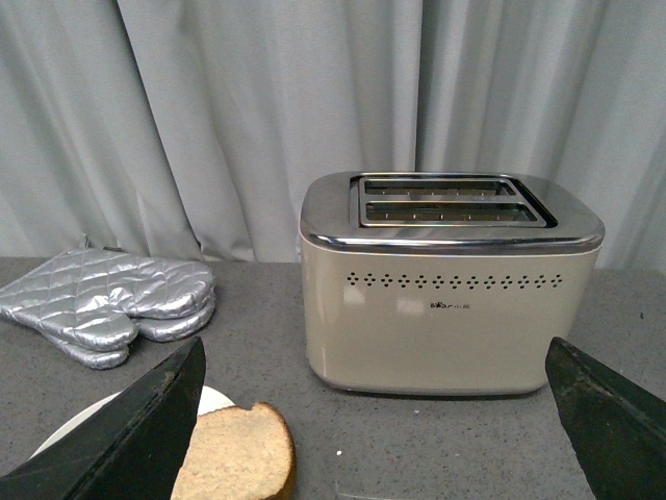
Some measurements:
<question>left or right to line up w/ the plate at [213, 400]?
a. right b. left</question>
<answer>b</answer>
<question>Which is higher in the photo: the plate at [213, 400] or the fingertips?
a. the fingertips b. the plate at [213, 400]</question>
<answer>a</answer>
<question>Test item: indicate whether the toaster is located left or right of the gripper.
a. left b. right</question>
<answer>b</answer>
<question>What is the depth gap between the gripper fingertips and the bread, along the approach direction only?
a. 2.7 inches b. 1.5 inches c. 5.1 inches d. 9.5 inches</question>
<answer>c</answer>
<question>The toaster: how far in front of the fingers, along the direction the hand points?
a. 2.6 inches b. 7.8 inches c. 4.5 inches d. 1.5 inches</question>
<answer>b</answer>
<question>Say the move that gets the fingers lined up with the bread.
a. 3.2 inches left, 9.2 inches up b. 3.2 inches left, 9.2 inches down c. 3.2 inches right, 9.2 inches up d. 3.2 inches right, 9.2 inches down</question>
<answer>b</answer>
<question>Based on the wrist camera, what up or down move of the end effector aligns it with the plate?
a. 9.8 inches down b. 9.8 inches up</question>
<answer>a</answer>
